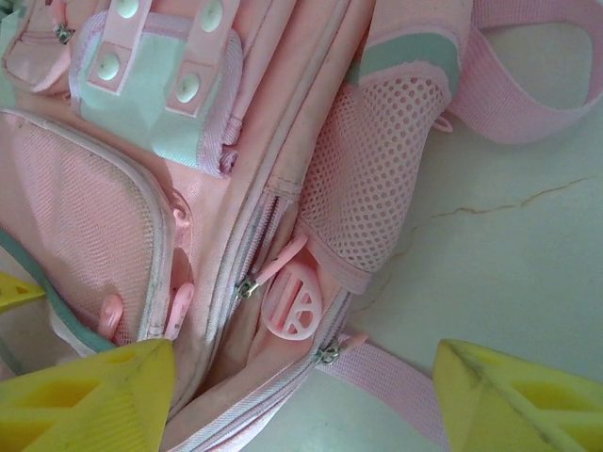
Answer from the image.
Operator: Is the pink strap at x=528, y=104's center x pixel coordinate greater than the round pink tag at x=297, y=311's?
Robot: Yes
Operator: Which appears later when sweeping across the photo from left to right, the pink strap at x=528, y=104 or the round pink tag at x=297, y=311?
Robot: The pink strap
